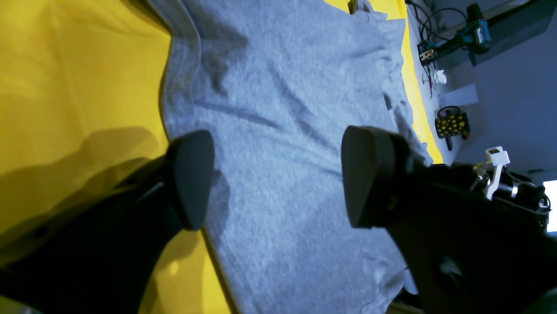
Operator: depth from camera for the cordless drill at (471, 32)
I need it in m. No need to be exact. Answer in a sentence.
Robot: The cordless drill at (471, 32) has a depth from the camera of 0.71 metres.
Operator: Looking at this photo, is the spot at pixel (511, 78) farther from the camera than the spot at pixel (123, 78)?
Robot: yep
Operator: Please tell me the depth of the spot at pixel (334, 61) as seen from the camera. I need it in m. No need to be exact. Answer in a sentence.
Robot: Looking through the camera, the spot at pixel (334, 61) is about 0.31 metres away.
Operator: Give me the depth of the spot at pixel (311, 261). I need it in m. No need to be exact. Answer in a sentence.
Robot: The distance between the lens and the spot at pixel (311, 261) is 0.23 metres.
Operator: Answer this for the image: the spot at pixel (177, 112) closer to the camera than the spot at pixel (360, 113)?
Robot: yep
